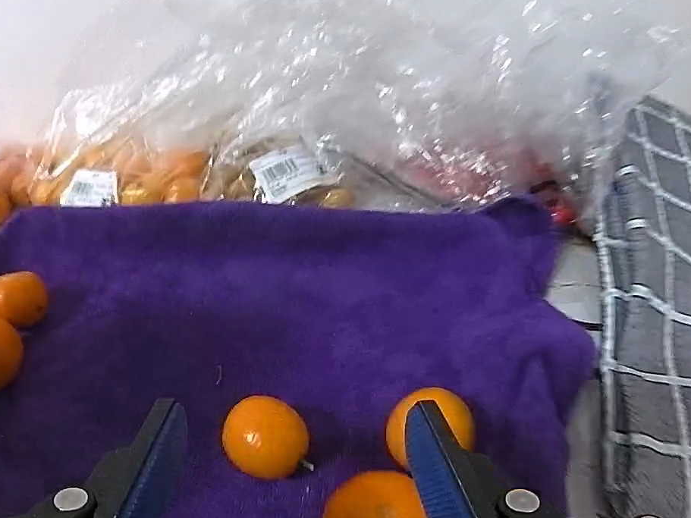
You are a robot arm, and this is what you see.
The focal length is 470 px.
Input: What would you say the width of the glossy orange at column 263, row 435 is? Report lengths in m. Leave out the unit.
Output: 0.033
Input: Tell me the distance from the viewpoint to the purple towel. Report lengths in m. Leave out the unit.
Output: 0.247
